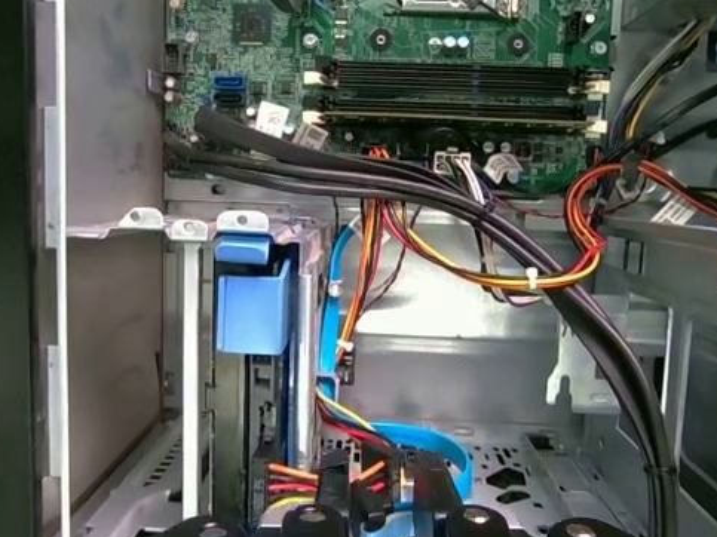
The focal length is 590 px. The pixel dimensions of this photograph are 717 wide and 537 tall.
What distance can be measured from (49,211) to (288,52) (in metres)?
0.180

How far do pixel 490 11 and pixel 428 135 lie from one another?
7.5cm

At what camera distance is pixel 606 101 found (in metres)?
0.322

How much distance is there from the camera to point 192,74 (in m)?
0.321

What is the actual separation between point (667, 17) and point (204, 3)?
0.246m

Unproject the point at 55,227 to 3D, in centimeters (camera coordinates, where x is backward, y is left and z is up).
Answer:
(-18.3, 9.6, 1.3)

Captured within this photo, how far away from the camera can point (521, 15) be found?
1.026ft

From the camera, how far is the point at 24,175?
0.175 meters

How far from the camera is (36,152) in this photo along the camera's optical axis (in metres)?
0.177

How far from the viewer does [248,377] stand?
206mm

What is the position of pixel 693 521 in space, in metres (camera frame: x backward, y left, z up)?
(-0.225, -0.126, -0.095)

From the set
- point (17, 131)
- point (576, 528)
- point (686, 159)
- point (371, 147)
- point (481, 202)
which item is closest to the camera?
point (576, 528)

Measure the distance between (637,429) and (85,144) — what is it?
0.252 metres

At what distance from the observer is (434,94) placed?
1.036 ft

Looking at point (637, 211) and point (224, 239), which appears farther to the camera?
point (637, 211)

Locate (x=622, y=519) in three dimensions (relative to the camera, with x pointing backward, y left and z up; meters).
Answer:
(-0.276, -0.122, -0.116)

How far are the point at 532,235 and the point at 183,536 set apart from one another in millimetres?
283

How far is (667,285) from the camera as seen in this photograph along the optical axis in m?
0.251

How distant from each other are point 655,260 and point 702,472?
11.6 centimetres

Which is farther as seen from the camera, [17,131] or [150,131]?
[150,131]

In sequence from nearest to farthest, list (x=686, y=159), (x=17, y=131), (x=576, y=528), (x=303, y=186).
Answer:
(x=576, y=528)
(x=17, y=131)
(x=303, y=186)
(x=686, y=159)

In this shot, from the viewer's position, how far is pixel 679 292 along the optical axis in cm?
24.1
